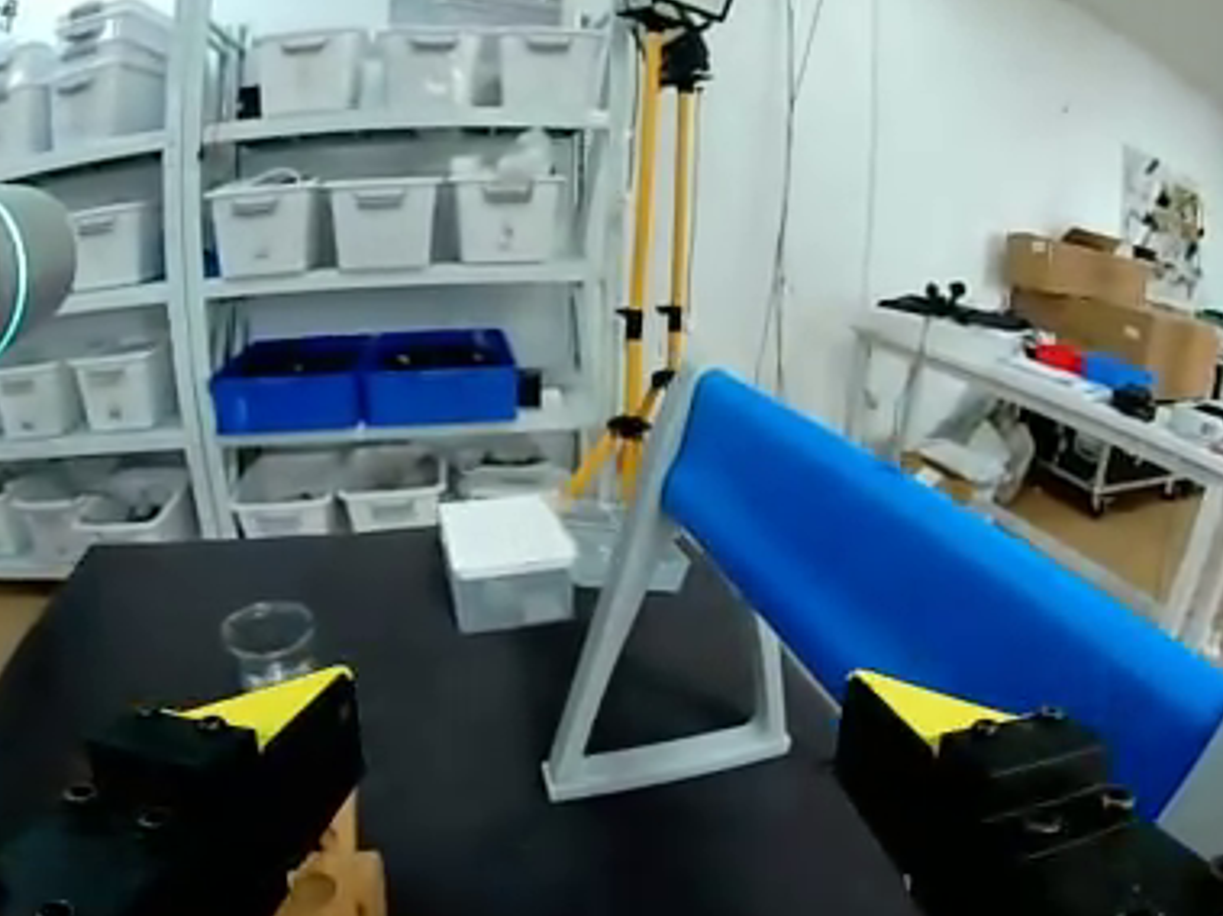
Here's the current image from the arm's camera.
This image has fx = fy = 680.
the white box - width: 10.7 centimetres
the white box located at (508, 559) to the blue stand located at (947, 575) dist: 42.9 centimetres
